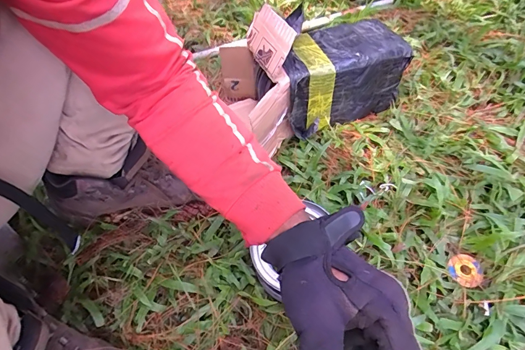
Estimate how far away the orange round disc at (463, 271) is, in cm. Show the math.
Edge pixels: (448, 271), (482, 271)
Actual span ≈ 5.2 cm
Span in the image = 482 - 448 = 34 px
Focal length ≈ 350 px
Depth = focal length * actual span / span in the image = 350 * 5.2 / 34 = 53.5 cm
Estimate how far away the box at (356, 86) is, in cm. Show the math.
Edge pixels: (290, 92), (412, 48)
Actual span ≈ 24.9 cm
Span in the image = sqrt((412 - 290)^2 + (92 - 48)^2) = 130 px
Depth = focal length * actual span / span in the image = 350 * 24.9 / 130 = 67.0 cm
